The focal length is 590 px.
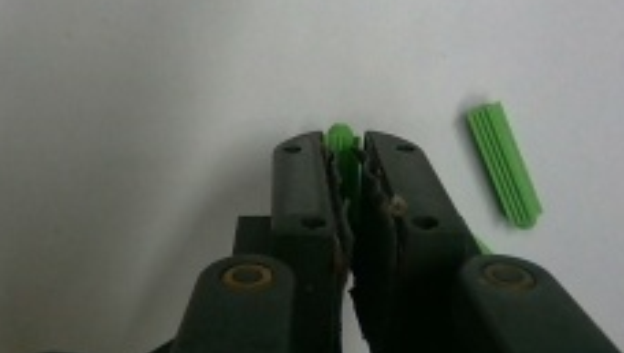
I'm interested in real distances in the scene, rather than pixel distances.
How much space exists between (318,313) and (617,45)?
8.7cm

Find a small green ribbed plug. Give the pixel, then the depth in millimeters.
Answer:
(338, 135), 116 millimeters

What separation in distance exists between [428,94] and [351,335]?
0.049 metres

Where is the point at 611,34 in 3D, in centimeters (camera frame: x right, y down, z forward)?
(6.0, -2.9, 12.2)

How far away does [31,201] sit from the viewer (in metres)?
0.112

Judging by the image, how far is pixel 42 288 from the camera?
113mm

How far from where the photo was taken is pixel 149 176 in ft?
0.375

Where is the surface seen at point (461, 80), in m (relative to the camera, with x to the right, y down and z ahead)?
(0.030, -0.019, 0.119)

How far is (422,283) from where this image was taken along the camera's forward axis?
75 mm

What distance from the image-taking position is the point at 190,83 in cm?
11.4

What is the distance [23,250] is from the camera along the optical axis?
0.113 metres

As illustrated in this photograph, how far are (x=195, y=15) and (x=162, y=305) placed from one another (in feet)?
0.187

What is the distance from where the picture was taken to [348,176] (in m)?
0.108

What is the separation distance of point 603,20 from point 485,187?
0.136ft

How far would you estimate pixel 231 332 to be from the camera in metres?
0.060
